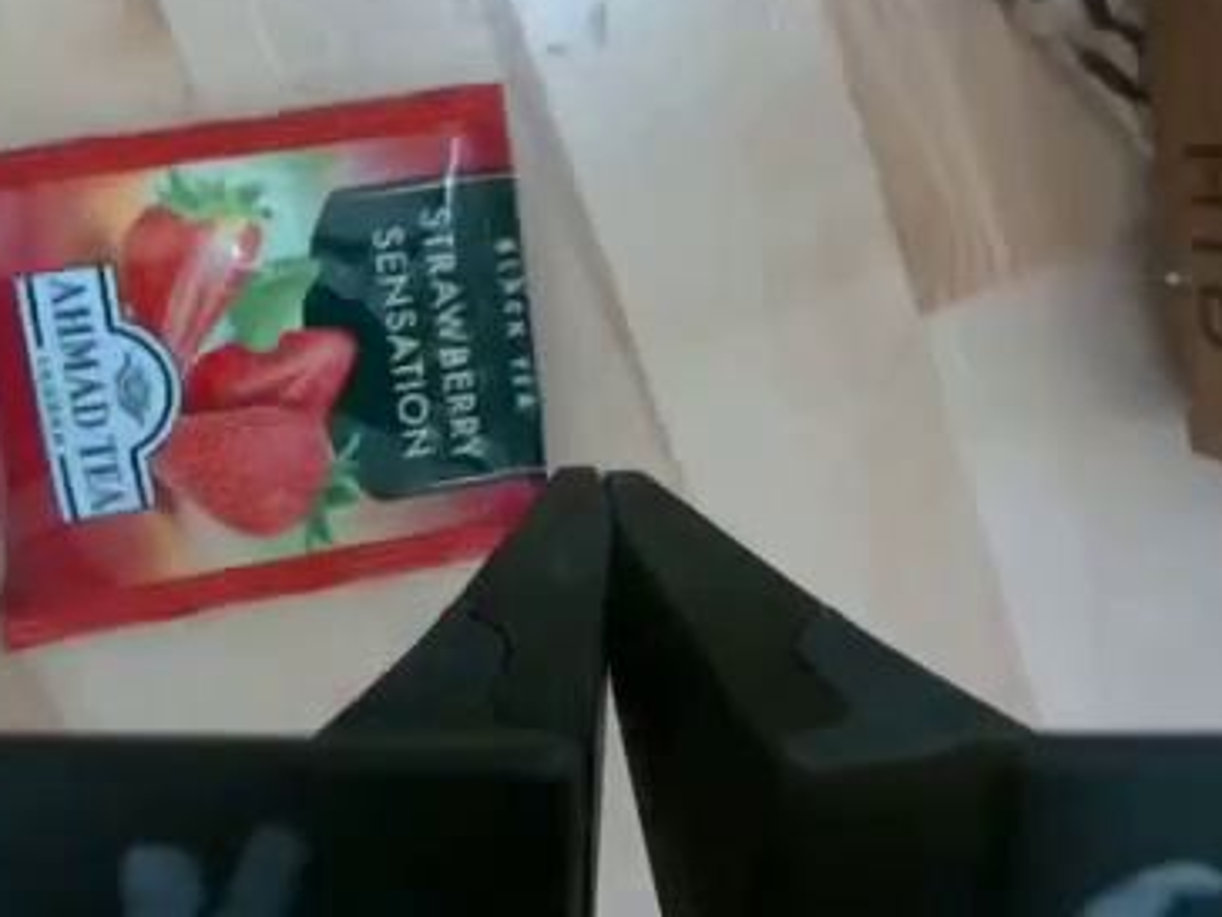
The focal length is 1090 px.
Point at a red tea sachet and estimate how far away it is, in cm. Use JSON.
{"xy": [236, 293], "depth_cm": 14.0}
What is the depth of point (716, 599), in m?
0.076
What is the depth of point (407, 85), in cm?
14.6
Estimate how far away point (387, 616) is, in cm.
15.5
